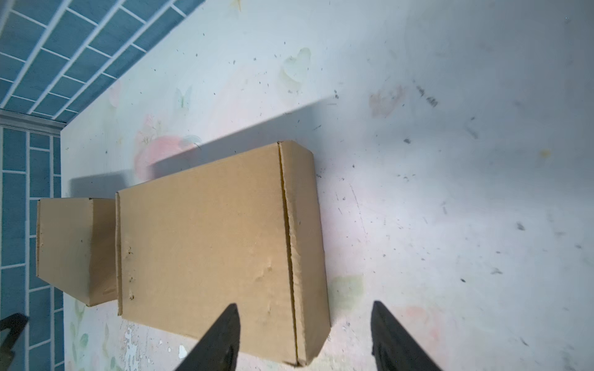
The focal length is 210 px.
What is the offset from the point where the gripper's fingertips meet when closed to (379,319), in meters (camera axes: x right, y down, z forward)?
(0.031, -0.005, -0.012)

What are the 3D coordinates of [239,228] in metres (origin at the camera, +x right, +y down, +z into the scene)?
(-0.055, 0.028, 0.185)

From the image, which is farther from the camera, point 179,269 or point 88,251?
point 88,251

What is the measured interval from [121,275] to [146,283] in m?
0.063

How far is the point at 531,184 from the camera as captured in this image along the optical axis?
13.8cm

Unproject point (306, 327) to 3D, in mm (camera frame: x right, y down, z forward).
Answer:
(3, 93, 155)

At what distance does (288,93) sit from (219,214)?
0.139 metres

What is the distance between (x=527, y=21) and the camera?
0.141m

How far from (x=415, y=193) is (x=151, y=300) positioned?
0.305m

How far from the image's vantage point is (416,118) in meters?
0.170

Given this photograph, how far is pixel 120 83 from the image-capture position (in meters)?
0.409

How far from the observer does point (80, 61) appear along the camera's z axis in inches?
16.25

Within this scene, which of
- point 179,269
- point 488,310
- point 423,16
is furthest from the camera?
point 179,269

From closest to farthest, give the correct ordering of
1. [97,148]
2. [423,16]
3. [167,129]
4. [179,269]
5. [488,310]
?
[488,310] → [423,16] → [179,269] → [167,129] → [97,148]

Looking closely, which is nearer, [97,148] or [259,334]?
[259,334]

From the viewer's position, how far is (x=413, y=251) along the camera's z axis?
16.8 cm

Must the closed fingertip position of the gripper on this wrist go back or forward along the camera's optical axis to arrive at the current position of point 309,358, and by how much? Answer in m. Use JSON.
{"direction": "forward", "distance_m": 0.059}

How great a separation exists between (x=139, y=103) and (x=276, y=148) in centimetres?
36.2

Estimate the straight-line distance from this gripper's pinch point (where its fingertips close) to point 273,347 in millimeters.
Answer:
96

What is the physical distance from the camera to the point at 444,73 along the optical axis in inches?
6.37

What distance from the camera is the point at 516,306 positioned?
139 mm

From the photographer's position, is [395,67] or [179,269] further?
[179,269]

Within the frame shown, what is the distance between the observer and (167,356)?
1.032ft

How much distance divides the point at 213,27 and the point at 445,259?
37.1cm

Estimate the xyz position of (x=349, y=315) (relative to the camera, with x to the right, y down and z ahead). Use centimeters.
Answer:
(4.3, 10.3, 19.0)

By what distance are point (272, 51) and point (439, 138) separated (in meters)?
0.196

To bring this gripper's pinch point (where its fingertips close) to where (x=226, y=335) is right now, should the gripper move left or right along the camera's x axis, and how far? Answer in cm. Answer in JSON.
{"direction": "left", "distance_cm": 2.7}
